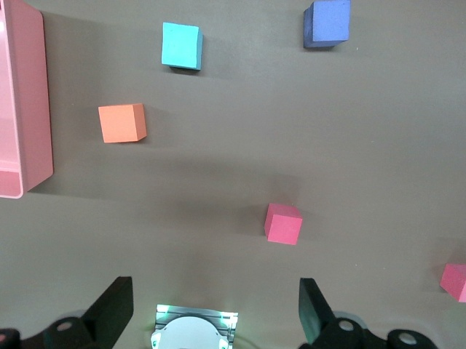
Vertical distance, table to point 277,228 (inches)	2.4
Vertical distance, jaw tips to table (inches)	16.3
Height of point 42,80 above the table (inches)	0.7
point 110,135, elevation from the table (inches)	2.5
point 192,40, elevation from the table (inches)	2.5
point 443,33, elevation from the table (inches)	0.0
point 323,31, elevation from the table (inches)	2.4
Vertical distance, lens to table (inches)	21.8
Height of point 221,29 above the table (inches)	0.0
